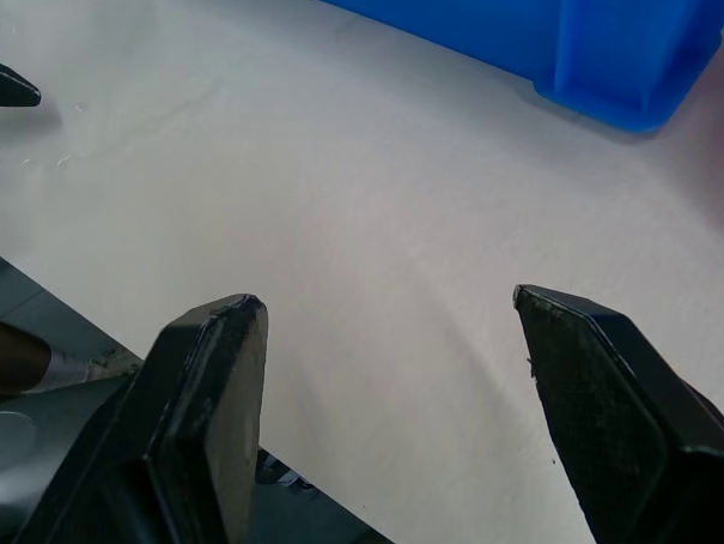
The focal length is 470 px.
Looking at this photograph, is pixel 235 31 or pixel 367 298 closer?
pixel 367 298

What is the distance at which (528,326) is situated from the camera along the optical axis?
0.323ft

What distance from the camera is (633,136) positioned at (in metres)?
0.191

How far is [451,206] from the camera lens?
0.203 meters

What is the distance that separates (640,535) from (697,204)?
6.20 inches

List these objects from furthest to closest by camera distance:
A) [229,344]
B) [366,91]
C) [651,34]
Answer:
[366,91], [651,34], [229,344]

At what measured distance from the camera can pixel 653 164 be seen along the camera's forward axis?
18.5 cm

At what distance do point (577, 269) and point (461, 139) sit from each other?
0.259 ft

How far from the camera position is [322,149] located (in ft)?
0.776

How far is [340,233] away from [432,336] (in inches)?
2.55

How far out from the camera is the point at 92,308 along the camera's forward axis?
242mm

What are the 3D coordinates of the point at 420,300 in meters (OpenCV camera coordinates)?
(0.024, 0.011, 0.190)

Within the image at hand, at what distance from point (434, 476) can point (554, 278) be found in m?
0.086

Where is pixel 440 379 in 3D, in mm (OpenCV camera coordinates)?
(29, 40, 174)

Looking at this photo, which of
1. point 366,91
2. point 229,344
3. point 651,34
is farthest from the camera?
point 366,91

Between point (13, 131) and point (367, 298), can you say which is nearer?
point (367, 298)

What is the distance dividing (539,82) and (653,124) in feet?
0.171

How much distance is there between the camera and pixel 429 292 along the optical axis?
7.50 inches

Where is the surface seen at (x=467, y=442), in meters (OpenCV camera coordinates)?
(0.037, 0.059, 0.163)

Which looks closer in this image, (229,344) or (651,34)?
(229,344)

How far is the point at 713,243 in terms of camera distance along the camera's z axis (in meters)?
0.168

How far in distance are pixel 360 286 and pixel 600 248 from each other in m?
0.096

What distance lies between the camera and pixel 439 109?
0.736ft
